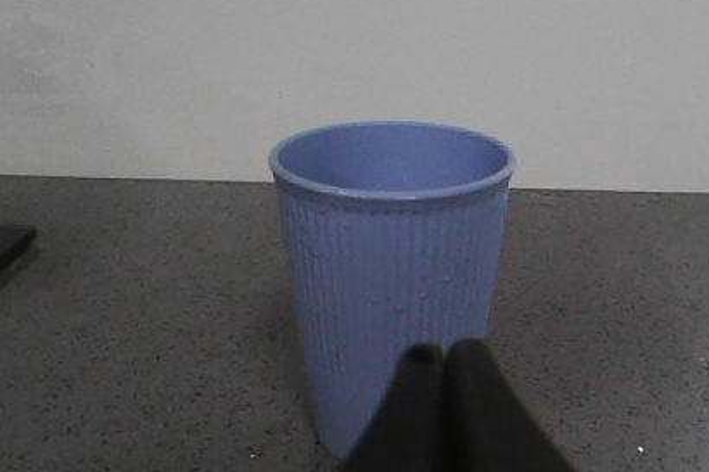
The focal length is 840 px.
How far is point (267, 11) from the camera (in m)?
0.539
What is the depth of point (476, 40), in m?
0.539
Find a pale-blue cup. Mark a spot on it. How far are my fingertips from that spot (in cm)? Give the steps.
Where the fingertips would meet: at (454, 407), depth ≈ 11.7 cm
Pale-blue cup: at (389, 267), depth ≈ 24.6 cm
Forward = object depth - fingertip depth = 24.6 - 11.7 = 12.9 cm
Right of the fingertips ≈ -1.8 cm
Down from the fingertips ≈ -0.6 cm
Total distance = sqrt(forward^2 + right^2 + down^2) = sqrt(12.9^2 + (-1.8)^2 + (-0.6)^2) = 13.0 cm
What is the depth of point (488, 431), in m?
0.088
